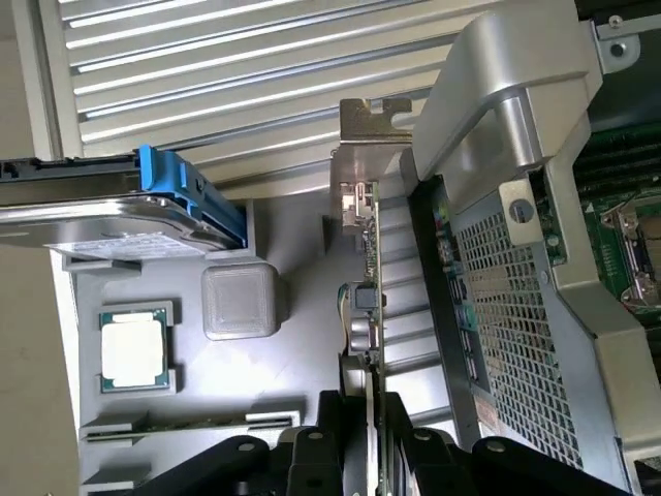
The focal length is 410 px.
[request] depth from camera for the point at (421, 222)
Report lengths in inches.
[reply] It's about 11.7in away.
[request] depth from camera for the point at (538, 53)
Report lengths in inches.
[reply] It's about 5.6in away.
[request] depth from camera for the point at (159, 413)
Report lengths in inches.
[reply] It's about 11.5in away.
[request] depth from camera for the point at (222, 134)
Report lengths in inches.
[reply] It's about 12.6in away.
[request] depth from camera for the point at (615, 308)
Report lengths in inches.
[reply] It's about 5.5in away.
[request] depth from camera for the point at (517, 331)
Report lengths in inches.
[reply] It's about 7.5in away.
